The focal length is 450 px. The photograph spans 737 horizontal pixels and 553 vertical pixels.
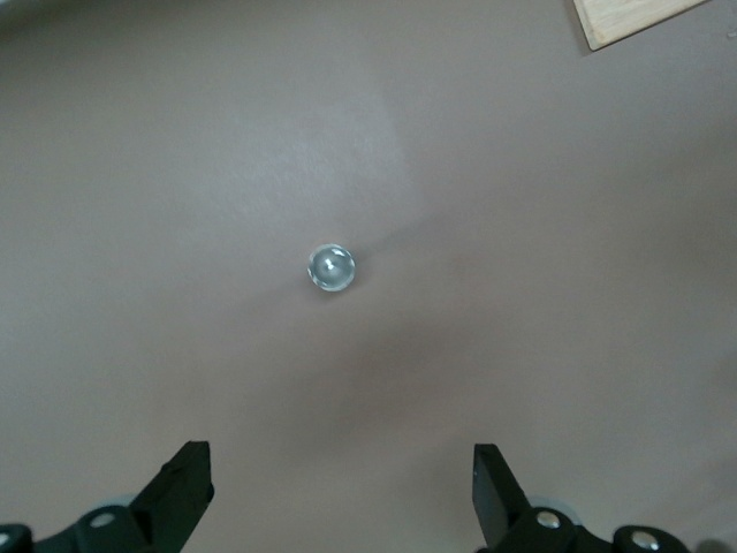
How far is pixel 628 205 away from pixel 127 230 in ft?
2.154

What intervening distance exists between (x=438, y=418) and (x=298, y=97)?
1.510ft

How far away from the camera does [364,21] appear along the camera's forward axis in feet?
1.776

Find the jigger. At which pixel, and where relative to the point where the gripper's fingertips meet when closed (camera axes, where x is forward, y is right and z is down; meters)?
(332, 269), offset (0.408, -0.041, -0.078)

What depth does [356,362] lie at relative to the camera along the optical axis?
59.6 cm

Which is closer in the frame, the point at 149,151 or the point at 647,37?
the point at 149,151

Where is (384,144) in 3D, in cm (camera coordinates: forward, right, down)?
(56.3, 1.5, -17.2)

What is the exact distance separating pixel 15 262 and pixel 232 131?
1.001ft

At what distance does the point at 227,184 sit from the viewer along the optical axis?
0.550 metres

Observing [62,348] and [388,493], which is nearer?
[62,348]

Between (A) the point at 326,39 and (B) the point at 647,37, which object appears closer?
(A) the point at 326,39

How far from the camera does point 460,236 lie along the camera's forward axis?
0.589m

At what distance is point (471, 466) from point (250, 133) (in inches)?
21.22

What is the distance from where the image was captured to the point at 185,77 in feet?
1.734

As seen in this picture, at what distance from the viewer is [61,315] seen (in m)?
0.548

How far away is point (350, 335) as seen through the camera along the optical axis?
591 millimetres

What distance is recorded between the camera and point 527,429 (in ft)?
2.087

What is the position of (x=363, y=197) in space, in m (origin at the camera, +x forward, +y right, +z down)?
(0.569, -0.012, -0.106)
